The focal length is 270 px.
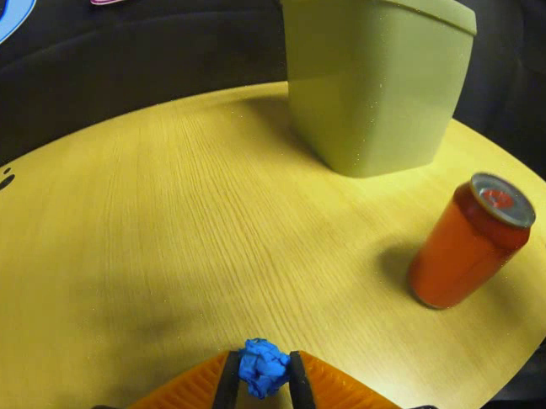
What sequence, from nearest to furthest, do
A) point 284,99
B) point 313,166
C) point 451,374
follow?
1. point 451,374
2. point 313,166
3. point 284,99

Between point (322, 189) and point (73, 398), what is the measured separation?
13.35 inches

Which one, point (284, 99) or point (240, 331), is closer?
point (240, 331)

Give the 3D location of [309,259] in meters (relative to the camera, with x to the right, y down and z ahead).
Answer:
(0.032, 0.053, 0.225)

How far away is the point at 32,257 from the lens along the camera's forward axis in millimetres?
218

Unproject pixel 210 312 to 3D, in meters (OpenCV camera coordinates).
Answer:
(-0.048, 0.093, 0.185)

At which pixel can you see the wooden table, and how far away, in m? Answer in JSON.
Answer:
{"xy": [123, 246], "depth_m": 0.236}

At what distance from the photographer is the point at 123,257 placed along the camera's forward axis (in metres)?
0.225

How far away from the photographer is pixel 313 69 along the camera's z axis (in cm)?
28.6

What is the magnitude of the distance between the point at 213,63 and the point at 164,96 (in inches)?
5.40

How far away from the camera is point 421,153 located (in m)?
0.309

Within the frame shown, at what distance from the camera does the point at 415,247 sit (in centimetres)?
23.2

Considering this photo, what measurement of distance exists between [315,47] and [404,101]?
0.389 feet

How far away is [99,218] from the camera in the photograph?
0.879 feet

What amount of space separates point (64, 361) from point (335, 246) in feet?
0.888

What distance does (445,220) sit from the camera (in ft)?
0.531

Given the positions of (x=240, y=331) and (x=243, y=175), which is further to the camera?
(x=243, y=175)

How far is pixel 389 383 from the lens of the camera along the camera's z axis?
13.7 centimetres
